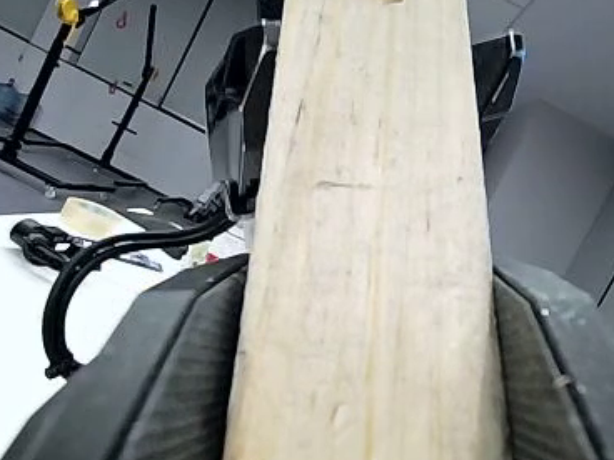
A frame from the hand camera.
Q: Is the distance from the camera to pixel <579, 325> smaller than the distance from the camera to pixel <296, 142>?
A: yep
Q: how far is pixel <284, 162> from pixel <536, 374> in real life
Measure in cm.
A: 5 cm
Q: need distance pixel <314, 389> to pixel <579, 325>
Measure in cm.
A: 4 cm
